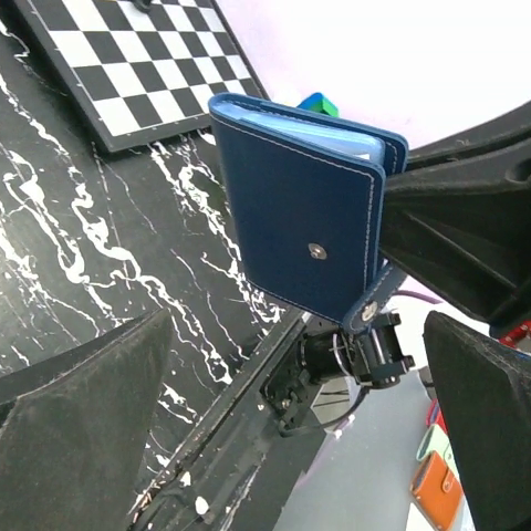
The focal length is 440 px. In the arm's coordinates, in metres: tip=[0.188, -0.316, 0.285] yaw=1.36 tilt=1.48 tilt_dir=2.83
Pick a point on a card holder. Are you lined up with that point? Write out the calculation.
Card holder: pixel (300, 221)
Going straight down, the gripper lands at: (1, 427)
Offset right in the picture ≈ -0.003 m
Offset up in the picture ≈ 0.040 m
Picture right, in the arm's axes = (cos(yaw), sin(yaw)) = (cos(1.36), sin(1.36)) = (0.209, 0.978)
Picture up, in the arm's axes = (-sin(yaw), cos(yaw)) = (-0.978, 0.209)
Move = offset right × picture right + offset up × picture up = -0.003 × (0.209, 0.978) + 0.040 × (-0.978, 0.209) = (-0.040, 0.005) m
Goal = tip + move = (0.188, -0.316) + (-0.040, 0.005) = (0.148, -0.311) m
Distance to move = √((-0.040)² + 0.005²) = 0.040 m
Lined up (within 0.02 m)? 0.040 ≥ 0.02, so no
